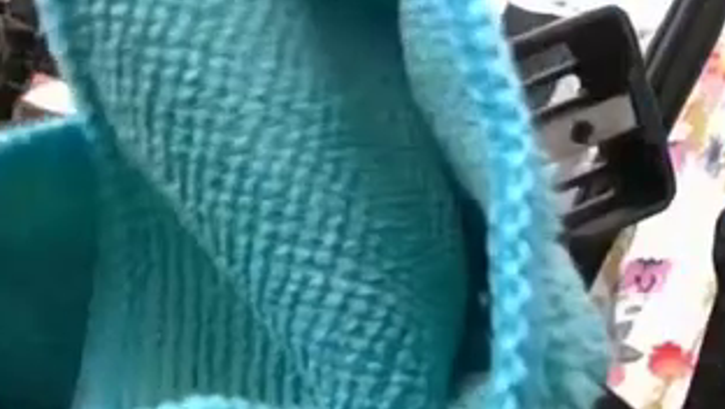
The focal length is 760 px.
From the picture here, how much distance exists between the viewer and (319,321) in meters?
0.078

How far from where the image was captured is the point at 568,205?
21.3cm

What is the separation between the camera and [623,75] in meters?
0.220

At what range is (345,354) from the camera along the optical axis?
0.077m

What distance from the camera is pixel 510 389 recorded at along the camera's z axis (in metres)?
0.068

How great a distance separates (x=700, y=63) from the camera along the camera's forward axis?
0.622m

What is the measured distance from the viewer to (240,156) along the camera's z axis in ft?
0.264

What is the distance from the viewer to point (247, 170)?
8.0 centimetres
